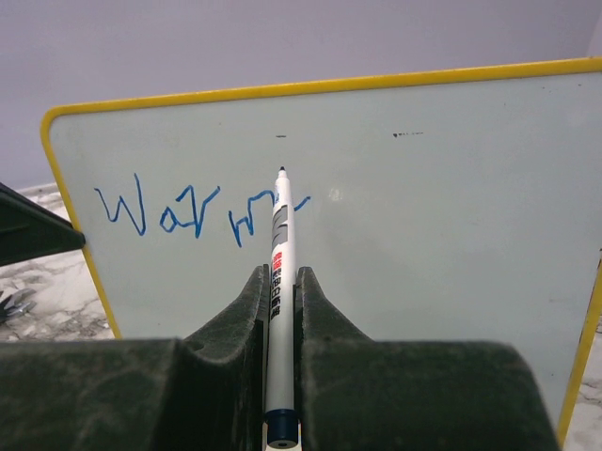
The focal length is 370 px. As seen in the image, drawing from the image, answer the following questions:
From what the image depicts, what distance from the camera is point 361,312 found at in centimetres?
24.3

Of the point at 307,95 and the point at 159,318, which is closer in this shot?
the point at 307,95

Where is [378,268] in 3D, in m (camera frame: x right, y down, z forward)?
(0.046, 0.025, 0.226)

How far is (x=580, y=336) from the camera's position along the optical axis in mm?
212

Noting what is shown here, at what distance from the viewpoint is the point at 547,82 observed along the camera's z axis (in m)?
0.170

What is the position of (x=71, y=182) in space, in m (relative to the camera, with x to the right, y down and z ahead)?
(-0.163, -0.032, 0.255)

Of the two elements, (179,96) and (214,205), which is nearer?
(179,96)

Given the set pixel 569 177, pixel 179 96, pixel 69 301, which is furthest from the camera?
pixel 69 301

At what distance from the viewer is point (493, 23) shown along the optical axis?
1.672 feet

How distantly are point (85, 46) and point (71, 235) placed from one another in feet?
1.400

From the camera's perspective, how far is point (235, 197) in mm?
230

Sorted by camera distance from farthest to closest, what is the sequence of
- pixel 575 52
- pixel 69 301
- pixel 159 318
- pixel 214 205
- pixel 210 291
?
pixel 575 52 > pixel 69 301 > pixel 159 318 > pixel 210 291 > pixel 214 205

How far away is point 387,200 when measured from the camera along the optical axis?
208mm

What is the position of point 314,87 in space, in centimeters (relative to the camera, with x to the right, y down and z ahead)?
(0.6, -7.4, 19.5)

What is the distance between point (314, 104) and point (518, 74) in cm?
9.9

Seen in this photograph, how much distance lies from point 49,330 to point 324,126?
470 millimetres

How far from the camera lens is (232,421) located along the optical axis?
0.062 metres

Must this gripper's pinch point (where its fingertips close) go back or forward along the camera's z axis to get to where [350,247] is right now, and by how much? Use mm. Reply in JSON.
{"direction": "forward", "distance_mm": 76}

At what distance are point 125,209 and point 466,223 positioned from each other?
8.61 inches

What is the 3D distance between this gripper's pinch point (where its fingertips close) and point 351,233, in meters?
0.082

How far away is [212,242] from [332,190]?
0.091 metres

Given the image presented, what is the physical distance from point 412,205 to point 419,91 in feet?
0.197

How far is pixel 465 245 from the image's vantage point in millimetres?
207

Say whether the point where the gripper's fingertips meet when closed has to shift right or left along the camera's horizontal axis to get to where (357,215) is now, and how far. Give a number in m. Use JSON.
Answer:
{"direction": "right", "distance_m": 0.037}

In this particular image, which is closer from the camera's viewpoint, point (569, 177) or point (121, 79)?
point (569, 177)

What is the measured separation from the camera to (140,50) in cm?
55.0

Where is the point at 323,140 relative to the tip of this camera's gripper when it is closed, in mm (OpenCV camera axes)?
(16, -68, 55)
